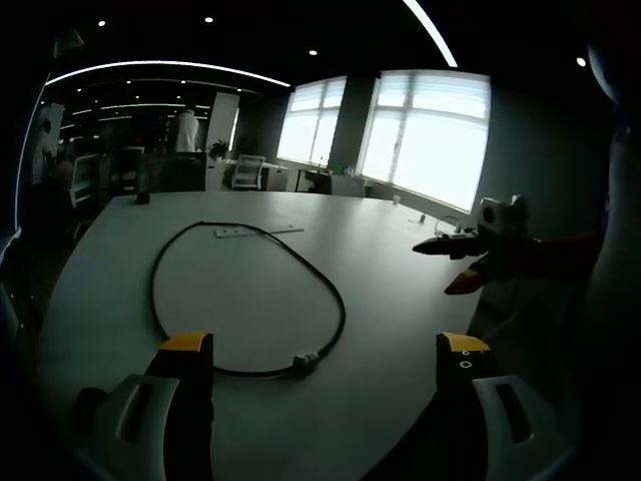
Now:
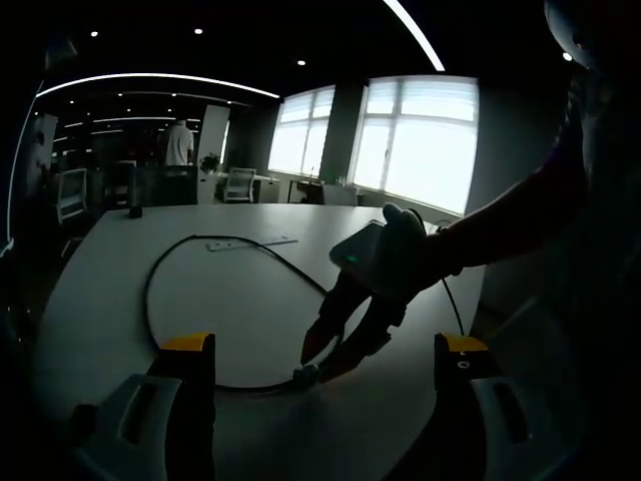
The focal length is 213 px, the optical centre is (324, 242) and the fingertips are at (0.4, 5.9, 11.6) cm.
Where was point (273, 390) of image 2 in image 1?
[274, 375]
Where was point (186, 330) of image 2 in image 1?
[191, 318]
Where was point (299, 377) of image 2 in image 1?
[299, 364]
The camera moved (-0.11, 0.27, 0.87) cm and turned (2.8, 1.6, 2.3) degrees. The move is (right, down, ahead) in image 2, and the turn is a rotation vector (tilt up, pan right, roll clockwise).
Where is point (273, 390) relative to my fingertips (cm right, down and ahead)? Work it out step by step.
Same point in image 1: (274, 375)
Lens distortion: too large to triangulate
Depth by eye ≈ 19.6 cm
Right of the camera ≈ -5.8 cm
Down from the camera ≈ 16.9 cm
From the fingertips = (right, down, depth) - fingertips = (-5.8, 16.9, 19.6) - (0.4, 5.9, 11.6) = (-6.2, 11.0, 8.0) cm
Between the fingers? no
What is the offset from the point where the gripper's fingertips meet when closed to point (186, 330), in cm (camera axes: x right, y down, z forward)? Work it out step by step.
Same point in image 1: (191, 318)
Lens distortion: too large to triangulate
Depth by eye ≈ 24.3 cm
Right of the camera ≈ -20.0 cm
Down from the camera ≈ 12.8 cm
From the fingertips = (right, down, depth) - fingertips = (-20.0, 12.8, 24.3) - (0.4, 5.9, 11.6) = (-20.4, 6.9, 12.7) cm
Between the fingers? no
